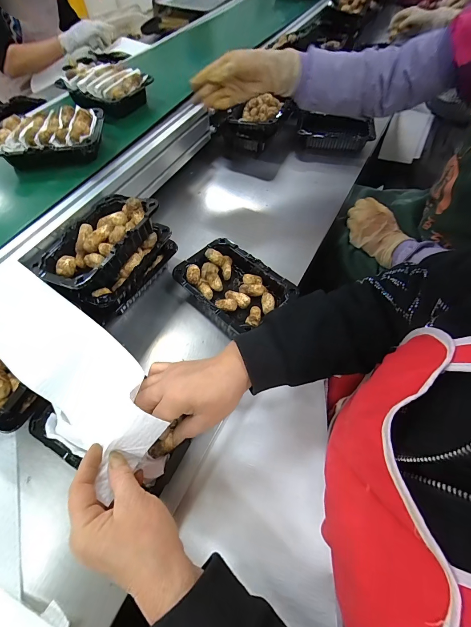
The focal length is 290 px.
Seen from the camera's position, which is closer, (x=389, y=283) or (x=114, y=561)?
(x=114, y=561)

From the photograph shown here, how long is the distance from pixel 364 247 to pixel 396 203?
148 mm

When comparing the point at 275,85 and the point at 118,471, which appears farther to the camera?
the point at 275,85

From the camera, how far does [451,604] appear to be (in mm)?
142

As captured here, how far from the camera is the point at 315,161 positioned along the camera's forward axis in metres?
0.725

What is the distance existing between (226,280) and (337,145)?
1.670 ft

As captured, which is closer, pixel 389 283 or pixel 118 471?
pixel 118 471

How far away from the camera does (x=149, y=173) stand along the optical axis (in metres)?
0.668

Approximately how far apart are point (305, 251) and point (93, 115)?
1.501 ft

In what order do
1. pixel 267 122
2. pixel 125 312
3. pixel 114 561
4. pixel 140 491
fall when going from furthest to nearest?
1. pixel 267 122
2. pixel 125 312
3. pixel 140 491
4. pixel 114 561

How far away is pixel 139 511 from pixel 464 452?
9.44 inches

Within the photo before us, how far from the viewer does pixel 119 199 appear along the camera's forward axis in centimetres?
47.1

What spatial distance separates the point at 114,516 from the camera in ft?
0.786

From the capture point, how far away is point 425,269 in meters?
0.300

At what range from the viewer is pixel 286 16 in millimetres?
1148

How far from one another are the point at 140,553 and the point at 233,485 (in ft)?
0.523

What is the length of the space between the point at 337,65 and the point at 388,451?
0.669 meters

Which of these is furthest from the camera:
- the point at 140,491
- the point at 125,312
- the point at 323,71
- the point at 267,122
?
the point at 267,122

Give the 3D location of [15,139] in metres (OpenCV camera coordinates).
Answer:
(-0.366, -0.289, 0.460)

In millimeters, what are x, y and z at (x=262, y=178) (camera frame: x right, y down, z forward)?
(62, -321, 676)

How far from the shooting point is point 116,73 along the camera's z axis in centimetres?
55.7

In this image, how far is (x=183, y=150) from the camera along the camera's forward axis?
2.197 feet

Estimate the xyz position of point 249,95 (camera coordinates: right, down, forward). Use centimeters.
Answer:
(2.7, -43.3, 56.1)
